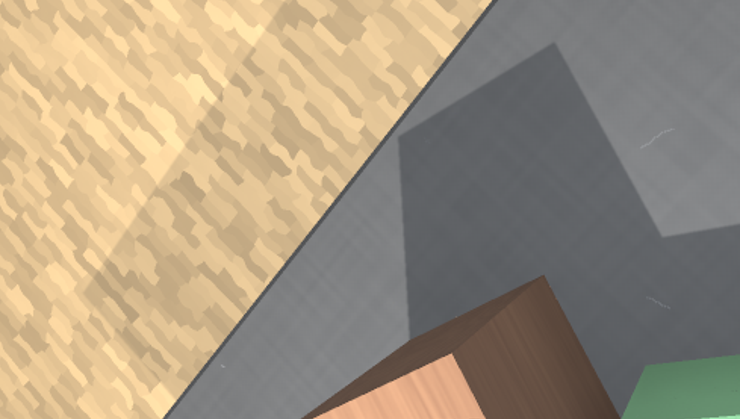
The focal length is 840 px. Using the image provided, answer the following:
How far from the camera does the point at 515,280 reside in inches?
9.11

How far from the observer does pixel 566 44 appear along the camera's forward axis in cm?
21.5

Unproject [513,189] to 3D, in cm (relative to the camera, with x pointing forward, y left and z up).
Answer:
(22.8, -3.9, 0.5)

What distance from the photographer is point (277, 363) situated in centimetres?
27.2

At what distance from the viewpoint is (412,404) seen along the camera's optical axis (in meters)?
0.17

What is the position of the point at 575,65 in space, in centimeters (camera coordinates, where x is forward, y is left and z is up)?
(21.5, -5.4, 3.8)

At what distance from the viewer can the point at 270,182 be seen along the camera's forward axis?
136.1 centimetres

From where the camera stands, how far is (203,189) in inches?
55.98

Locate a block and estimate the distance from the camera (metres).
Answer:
[472, 380], 0.168 metres

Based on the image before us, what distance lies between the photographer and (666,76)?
0.671 feet

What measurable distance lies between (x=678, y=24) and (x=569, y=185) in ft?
0.16

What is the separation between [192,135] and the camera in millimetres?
1415
